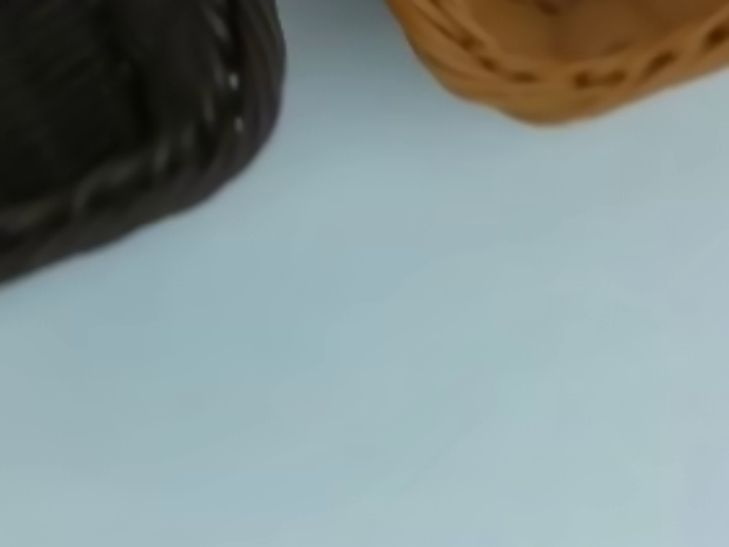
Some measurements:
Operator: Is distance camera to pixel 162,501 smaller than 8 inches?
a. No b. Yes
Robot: a
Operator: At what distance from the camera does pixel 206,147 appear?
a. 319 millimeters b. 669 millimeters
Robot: a
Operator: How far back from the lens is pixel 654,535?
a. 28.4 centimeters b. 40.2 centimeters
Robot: b
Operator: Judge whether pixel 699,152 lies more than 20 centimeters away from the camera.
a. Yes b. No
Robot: a
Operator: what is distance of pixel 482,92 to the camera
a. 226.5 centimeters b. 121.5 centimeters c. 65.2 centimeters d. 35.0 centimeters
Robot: d
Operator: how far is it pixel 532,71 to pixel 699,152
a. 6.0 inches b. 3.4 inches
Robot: b
